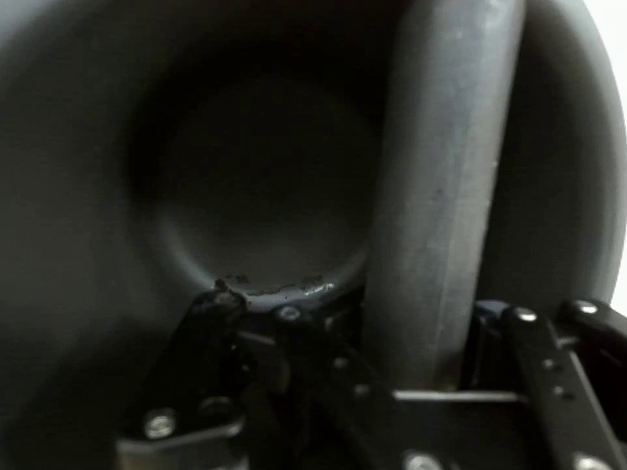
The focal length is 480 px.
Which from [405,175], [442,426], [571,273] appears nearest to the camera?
[442,426]

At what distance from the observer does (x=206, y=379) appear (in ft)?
0.317

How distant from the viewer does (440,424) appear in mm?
85

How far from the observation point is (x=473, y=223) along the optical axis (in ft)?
0.368

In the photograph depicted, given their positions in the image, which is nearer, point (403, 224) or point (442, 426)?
point (442, 426)

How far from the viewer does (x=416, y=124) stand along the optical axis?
106mm

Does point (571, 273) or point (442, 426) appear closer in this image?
point (442, 426)

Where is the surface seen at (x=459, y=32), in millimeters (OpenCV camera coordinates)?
(30, -41, 98)

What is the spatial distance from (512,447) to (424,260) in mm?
44

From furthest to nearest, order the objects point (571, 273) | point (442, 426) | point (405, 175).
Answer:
point (571, 273) > point (405, 175) > point (442, 426)

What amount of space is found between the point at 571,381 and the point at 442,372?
35mm

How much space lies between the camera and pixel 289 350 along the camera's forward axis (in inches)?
4.31

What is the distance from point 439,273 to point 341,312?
30 mm

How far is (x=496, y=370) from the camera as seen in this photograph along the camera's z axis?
0.130 m

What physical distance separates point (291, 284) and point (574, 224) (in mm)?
122

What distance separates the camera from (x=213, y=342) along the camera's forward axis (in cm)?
10.9

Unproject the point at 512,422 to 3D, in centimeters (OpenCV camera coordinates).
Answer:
(3.8, 3.6, 9.1)

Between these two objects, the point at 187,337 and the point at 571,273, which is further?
the point at 571,273

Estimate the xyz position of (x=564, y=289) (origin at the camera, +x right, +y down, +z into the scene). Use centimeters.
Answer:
(7.6, 1.6, 14.6)

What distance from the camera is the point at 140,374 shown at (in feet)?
0.549

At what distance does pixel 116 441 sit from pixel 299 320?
5.2cm

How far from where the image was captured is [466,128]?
0.104m

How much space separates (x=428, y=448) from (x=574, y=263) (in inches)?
3.70
